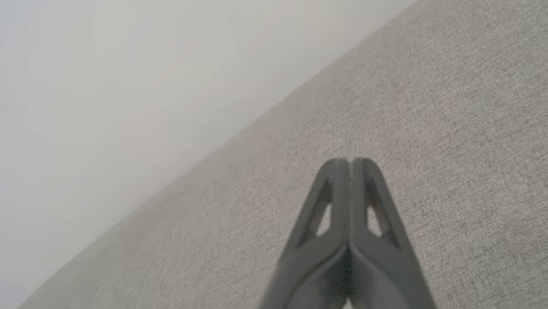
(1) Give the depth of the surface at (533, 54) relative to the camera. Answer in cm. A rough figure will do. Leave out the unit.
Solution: 23
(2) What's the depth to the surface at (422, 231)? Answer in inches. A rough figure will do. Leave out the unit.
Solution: 9
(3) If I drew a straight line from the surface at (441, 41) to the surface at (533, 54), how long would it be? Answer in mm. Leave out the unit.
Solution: 79
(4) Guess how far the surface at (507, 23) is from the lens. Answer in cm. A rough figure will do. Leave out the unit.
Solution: 26
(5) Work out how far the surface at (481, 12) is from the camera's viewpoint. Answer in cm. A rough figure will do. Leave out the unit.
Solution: 29
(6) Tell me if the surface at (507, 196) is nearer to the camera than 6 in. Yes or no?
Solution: no
